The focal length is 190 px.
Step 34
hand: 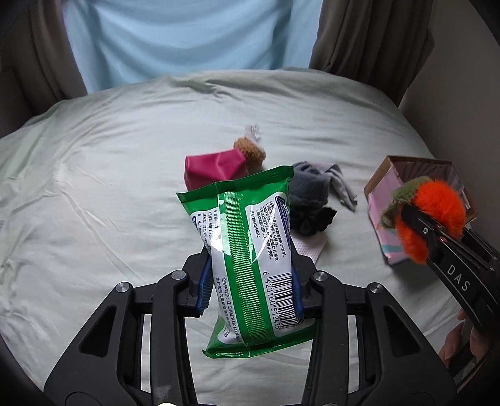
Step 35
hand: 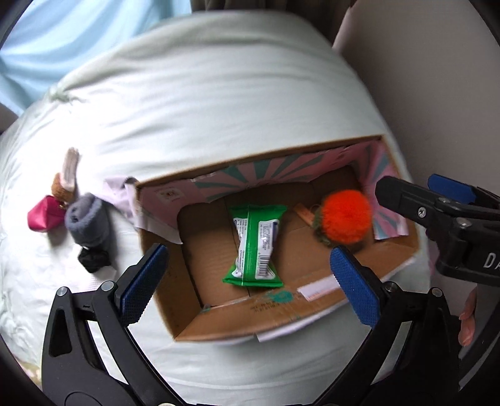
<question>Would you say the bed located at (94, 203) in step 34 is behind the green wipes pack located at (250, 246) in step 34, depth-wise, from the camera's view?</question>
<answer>yep</answer>
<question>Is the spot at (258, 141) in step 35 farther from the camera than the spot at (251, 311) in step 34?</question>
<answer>yep</answer>
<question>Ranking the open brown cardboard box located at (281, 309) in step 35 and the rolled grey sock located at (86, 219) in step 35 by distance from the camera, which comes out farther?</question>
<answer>the rolled grey sock</answer>
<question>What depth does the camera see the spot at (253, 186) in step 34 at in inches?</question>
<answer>~5 inches</answer>
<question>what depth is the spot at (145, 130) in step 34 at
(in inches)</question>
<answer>~16 inches</answer>
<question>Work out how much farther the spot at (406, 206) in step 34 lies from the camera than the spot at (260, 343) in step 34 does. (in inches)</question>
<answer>~2 inches</answer>
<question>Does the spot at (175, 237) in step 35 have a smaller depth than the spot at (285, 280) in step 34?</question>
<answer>nope</answer>
